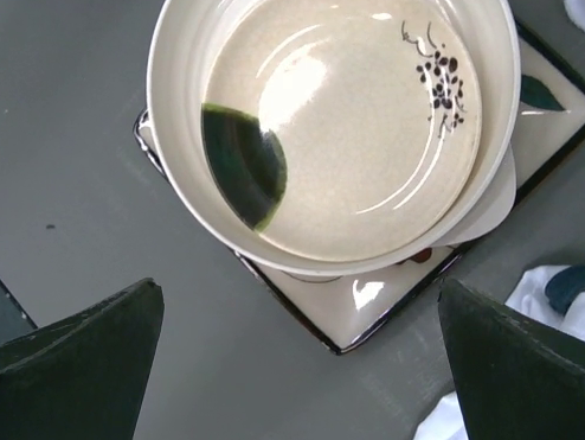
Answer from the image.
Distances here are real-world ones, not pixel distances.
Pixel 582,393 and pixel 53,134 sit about 37.8 centimeters from each other.
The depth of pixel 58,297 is 36.6 centimeters.
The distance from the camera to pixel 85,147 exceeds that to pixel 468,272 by 7.2 centimeters.
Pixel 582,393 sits 7.1 centimeters from the camera.
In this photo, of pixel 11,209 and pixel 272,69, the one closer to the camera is pixel 272,69.
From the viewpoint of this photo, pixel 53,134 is 35.9 centimeters away.
